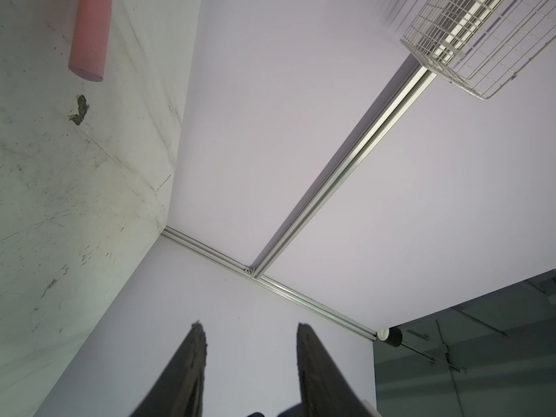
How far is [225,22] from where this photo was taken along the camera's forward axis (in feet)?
1.379

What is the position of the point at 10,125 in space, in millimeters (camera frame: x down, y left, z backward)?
(-65, 224, -173)

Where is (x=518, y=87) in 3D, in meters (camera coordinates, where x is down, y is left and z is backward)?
(-0.179, -0.376, -0.408)

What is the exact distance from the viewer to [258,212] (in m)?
0.721

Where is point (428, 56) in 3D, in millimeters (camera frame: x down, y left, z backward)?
(-218, -229, -382)

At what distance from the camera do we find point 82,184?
11.45 inches

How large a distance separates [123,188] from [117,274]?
28.2 cm

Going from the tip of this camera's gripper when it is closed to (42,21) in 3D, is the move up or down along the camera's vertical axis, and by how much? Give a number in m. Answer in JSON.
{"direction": "up", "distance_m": 0.188}

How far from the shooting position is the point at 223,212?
753mm

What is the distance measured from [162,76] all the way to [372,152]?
0.423 metres

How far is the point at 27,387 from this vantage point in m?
0.379

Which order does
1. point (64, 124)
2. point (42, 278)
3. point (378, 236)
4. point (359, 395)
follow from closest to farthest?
1. point (64, 124)
2. point (42, 278)
3. point (378, 236)
4. point (359, 395)

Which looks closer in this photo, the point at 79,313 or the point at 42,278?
the point at 42,278

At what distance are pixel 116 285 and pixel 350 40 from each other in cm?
75.2

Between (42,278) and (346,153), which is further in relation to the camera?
(346,153)

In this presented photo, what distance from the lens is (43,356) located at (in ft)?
1.268

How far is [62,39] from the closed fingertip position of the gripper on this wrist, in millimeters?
275

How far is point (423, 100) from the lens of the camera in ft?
1.431

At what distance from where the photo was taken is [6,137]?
17.4 centimetres

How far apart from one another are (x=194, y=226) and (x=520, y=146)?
838 mm

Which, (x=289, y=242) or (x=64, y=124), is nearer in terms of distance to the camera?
(x=64, y=124)

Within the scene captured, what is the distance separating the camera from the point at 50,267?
0.300 meters

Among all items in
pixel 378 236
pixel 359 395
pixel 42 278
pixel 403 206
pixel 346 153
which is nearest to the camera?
pixel 42 278

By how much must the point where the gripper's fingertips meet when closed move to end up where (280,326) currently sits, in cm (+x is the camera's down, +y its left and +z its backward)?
(35.4, -1.5, -78.0)

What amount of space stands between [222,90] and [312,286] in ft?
2.278

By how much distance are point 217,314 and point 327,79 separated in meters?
0.734

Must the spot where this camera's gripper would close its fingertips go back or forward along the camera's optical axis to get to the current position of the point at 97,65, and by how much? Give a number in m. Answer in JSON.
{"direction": "forward", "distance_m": 0.093}
